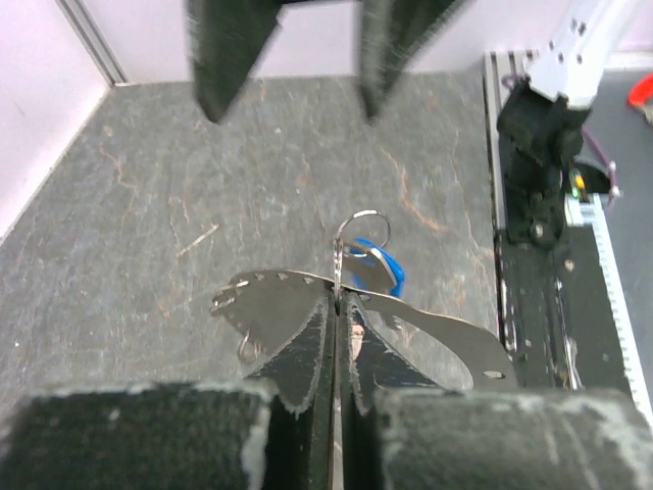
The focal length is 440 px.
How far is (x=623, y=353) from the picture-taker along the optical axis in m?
0.429

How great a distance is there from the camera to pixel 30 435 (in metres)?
0.032

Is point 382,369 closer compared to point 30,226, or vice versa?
point 382,369

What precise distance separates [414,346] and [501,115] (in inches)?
10.85

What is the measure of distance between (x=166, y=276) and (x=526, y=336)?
443mm

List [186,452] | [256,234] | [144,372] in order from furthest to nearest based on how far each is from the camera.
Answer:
[256,234]
[144,372]
[186,452]

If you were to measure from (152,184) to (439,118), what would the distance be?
1.498ft

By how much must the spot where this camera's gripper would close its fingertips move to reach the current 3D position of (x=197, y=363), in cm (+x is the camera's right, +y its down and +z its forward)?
(-14.9, 11.5, 35.3)

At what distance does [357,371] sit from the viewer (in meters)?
0.085

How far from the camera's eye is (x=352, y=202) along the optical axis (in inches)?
23.88

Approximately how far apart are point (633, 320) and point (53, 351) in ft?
2.169

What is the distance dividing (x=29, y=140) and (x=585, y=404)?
2.934 feet

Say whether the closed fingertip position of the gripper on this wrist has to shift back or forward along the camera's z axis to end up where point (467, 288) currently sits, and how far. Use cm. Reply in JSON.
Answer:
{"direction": "forward", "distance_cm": 35.3}

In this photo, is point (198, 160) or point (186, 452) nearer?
point (186, 452)

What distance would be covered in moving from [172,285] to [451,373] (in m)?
0.357

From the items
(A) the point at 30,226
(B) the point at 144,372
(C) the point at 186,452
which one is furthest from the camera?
(A) the point at 30,226

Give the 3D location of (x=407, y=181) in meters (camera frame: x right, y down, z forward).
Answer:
(0.114, -0.089, 0.614)

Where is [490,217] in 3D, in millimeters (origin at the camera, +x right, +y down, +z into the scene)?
(209, -35, 555)

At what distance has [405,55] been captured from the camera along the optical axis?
13.3 centimetres

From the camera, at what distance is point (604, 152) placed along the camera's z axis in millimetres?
589

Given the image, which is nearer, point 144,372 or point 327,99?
point 144,372

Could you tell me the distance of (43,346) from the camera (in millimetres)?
549

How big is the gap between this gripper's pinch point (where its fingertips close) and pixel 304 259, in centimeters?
41.5

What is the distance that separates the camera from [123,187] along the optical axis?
2.295ft

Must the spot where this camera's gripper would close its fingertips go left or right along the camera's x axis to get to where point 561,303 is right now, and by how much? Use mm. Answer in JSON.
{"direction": "right", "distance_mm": 253}

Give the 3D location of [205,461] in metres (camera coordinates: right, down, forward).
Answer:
(-0.008, 0.015, 0.030)

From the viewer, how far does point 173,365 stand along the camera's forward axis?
0.506 meters
